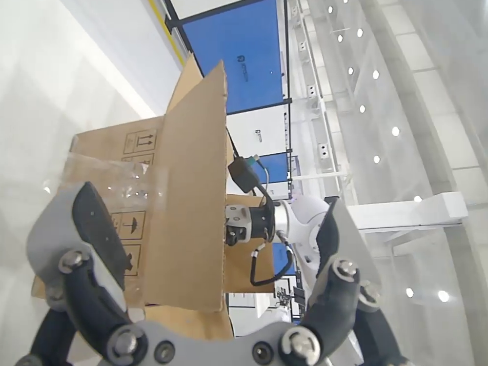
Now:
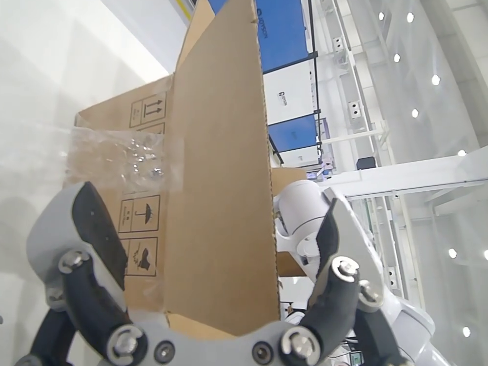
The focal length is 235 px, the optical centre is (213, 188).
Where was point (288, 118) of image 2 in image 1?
[263, 154]
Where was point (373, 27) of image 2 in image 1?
[343, 79]
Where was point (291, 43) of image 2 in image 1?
[268, 88]
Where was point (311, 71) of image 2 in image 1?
[286, 113]
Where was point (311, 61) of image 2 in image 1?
[285, 105]
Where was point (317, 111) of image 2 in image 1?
[289, 150]
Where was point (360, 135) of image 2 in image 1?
[327, 175]
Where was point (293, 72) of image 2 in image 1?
[269, 113]
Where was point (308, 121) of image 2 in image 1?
[280, 158]
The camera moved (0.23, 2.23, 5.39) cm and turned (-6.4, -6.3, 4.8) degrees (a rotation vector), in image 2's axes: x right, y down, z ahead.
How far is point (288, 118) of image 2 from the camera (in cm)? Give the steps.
Match in image 1: (263, 154)
Lens distortion: small
Without the rotation = (263, 154) rotated by (6.4, 6.3, -4.8) degrees = (288, 120)
Shift in y = 120 - 118 = 2 px, too small to triangulate
Depth ~ 399.5 cm
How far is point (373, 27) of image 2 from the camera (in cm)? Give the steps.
Match in image 1: (343, 79)
Lens distortion: too large to triangulate
Depth ~ 563.1 cm
